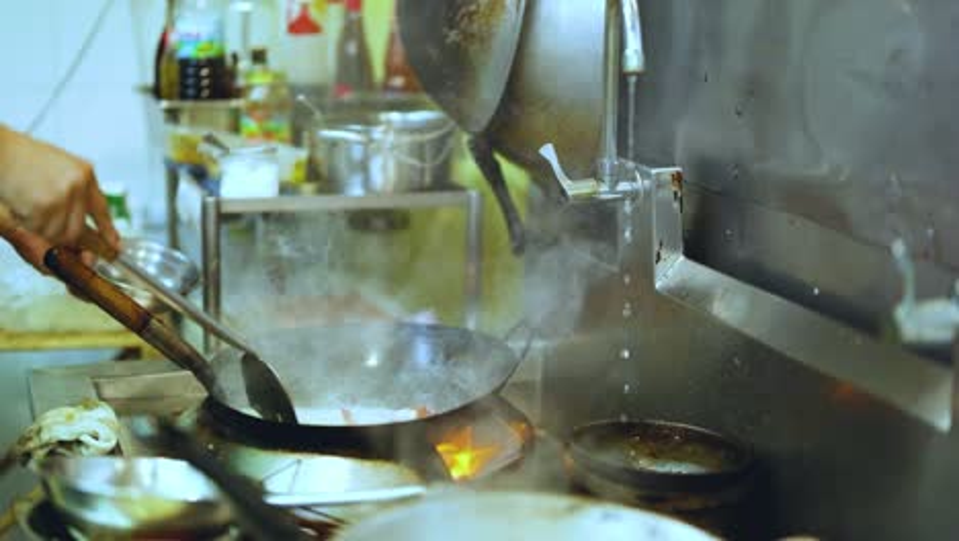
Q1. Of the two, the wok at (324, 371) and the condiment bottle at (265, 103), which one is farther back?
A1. condiment bottle

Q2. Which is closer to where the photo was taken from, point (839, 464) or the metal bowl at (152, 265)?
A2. point (839, 464)

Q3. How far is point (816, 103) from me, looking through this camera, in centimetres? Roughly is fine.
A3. 176

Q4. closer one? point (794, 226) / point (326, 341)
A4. point (794, 226)

